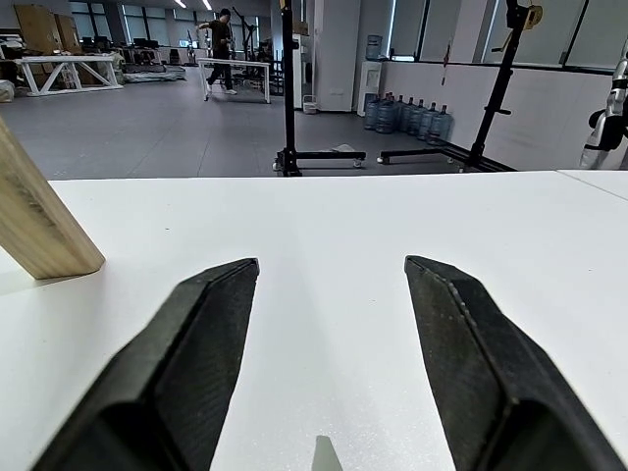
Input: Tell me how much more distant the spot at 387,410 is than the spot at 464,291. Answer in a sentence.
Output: Depth difference is 7.0 centimeters.
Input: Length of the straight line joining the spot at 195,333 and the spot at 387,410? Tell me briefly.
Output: Just about 11.2 centimeters.
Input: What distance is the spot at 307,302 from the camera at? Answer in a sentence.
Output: Its depth is about 19.4 centimeters.
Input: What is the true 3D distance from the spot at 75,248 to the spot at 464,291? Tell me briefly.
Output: Around 23.2 centimeters, point to point.
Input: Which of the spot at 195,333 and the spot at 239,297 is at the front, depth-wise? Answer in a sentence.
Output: The spot at 195,333 is nearer the lens.
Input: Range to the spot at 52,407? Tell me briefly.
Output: 12.8 centimeters or so.
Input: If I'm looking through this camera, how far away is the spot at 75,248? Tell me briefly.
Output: 19.4 centimeters.
